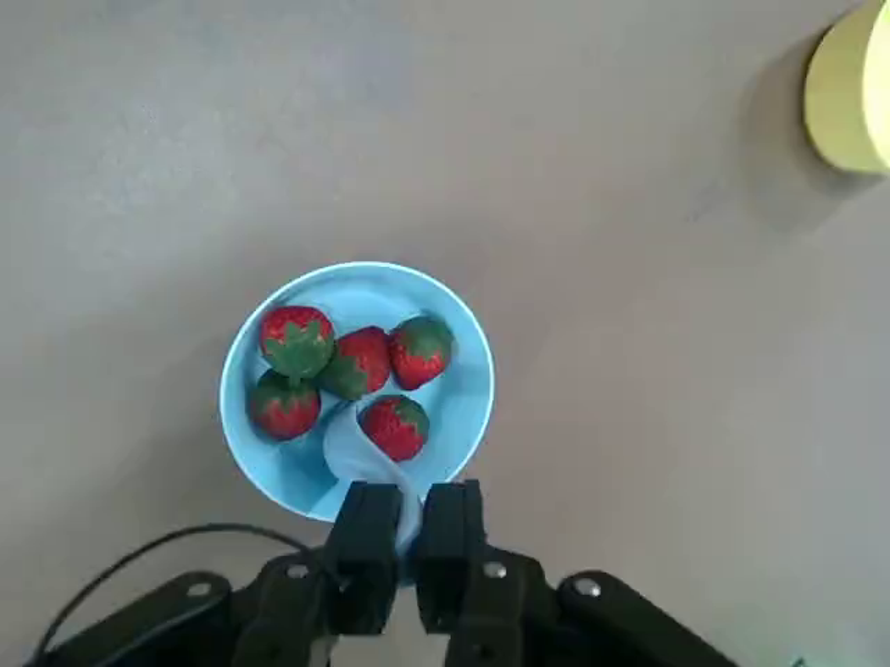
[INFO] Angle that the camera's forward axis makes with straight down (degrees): 22 deg
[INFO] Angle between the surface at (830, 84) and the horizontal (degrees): 74 deg
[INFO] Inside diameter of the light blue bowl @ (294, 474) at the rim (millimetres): 113 millimetres
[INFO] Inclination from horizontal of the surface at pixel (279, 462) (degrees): 66 deg
